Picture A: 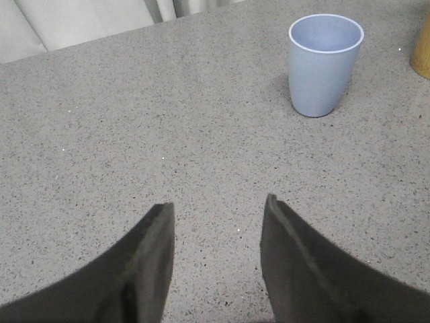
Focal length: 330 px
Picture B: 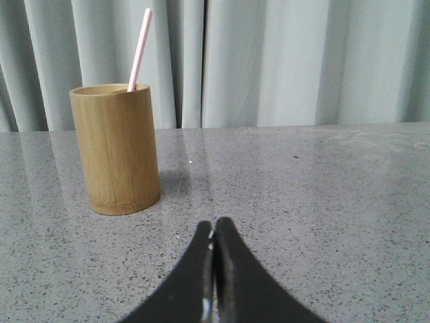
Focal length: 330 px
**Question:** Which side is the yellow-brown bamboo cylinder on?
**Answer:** left

